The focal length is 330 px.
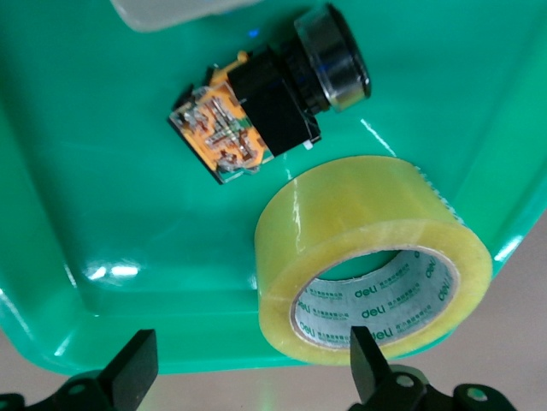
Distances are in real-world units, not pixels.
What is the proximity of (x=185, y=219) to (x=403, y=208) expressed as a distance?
0.11m

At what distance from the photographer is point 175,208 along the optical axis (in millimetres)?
167

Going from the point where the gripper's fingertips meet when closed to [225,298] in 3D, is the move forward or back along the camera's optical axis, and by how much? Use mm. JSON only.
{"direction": "forward", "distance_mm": 52}

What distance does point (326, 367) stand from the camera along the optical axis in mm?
295

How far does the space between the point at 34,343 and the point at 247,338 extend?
0.12m

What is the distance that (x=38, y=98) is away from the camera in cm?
12.7

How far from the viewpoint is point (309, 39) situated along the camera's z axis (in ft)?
0.34

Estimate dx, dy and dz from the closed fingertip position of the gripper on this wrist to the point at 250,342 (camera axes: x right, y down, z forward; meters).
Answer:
(-0.007, 0.026, 0.056)

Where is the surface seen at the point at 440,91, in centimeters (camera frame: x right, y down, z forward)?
(7.2, -5.1, 14.4)

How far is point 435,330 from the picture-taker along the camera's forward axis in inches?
7.04

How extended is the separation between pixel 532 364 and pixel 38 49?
463 millimetres

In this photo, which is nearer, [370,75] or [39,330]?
[370,75]

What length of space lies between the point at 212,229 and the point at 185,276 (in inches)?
1.65

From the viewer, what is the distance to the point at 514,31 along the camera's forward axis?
131mm

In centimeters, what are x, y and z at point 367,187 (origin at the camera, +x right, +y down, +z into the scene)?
(4.0, -1.0, 14.4)

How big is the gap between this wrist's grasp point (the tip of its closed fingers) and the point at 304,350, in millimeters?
32

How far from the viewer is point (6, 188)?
0.14 m

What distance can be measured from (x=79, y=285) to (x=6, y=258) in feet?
0.17

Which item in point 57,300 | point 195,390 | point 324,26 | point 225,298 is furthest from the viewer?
point 195,390

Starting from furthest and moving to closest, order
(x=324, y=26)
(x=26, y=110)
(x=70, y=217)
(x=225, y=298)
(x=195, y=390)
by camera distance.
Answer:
(x=195, y=390)
(x=225, y=298)
(x=70, y=217)
(x=26, y=110)
(x=324, y=26)

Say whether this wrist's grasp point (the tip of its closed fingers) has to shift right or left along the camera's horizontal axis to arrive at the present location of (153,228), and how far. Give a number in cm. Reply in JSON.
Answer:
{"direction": "left", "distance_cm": 5.4}

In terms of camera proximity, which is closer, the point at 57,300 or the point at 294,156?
the point at 294,156

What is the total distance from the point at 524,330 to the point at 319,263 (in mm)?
266

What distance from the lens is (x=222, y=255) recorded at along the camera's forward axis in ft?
0.63

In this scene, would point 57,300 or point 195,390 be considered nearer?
point 57,300

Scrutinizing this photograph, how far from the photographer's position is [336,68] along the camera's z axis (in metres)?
0.10

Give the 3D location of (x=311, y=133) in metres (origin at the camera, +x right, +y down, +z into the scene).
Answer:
(0.013, -0.028, 0.121)
